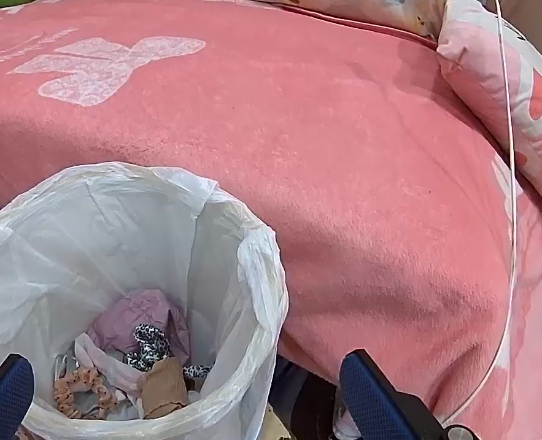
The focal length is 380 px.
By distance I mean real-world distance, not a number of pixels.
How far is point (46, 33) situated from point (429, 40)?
807mm

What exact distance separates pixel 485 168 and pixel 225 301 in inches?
14.42

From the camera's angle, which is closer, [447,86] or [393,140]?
[393,140]

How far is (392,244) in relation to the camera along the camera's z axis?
30.1 cm

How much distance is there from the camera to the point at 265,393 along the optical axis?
0.250 meters

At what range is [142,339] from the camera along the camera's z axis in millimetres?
376

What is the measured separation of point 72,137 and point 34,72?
0.189 meters

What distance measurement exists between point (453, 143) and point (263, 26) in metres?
0.423

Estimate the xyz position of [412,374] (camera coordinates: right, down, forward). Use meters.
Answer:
(0.134, 0.133, 0.310)

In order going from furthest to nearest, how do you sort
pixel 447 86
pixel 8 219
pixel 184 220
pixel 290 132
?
1. pixel 447 86
2. pixel 290 132
3. pixel 184 220
4. pixel 8 219

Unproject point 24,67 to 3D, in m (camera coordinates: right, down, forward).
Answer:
(-0.345, -0.239, 0.443)

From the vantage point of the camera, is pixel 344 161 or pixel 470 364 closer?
pixel 470 364

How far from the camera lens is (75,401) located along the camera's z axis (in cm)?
33.0

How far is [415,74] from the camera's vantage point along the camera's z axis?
0.587 meters

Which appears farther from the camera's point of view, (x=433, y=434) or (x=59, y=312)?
(x=59, y=312)

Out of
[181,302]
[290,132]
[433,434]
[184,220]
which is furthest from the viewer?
[181,302]

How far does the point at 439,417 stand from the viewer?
29.8 centimetres

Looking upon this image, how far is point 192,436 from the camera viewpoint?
0.186 metres

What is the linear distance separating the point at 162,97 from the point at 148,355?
0.287 meters

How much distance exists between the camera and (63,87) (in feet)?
1.294

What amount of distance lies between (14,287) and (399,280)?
329 mm

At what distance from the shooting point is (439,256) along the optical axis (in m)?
0.298

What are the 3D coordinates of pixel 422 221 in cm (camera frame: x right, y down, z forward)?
(13.6, -0.1, 32.0)
